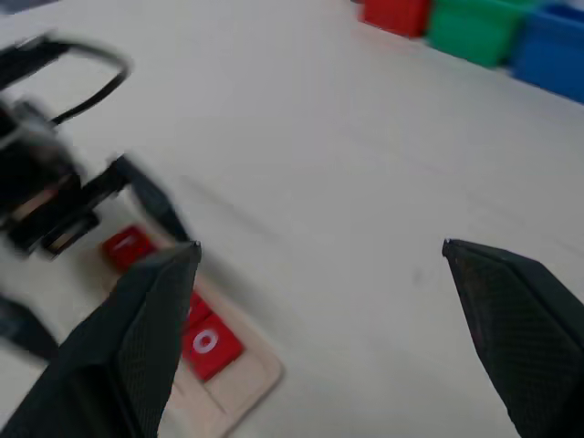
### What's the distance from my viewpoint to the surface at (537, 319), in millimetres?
I'd estimate 65 mm.

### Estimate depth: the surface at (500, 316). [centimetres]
The camera is 7.7 cm from the surface at (500, 316).

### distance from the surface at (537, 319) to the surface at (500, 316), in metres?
I'd say 0.012 m.

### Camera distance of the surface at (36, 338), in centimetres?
Approximately 15.9 cm.

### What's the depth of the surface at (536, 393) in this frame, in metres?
Close to 0.066 m.

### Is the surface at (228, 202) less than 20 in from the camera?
Yes

